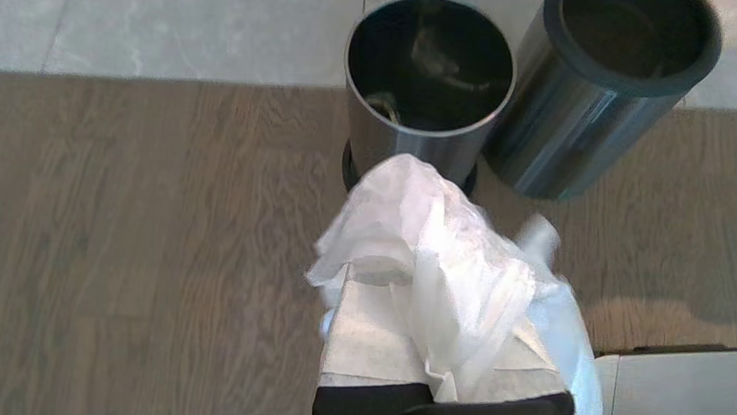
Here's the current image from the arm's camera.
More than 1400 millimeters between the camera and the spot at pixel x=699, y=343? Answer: No.
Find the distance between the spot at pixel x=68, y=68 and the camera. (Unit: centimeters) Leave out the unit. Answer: 90
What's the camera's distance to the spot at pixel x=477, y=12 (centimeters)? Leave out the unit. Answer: 56
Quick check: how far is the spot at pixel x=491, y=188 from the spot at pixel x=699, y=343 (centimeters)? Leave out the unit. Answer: 40
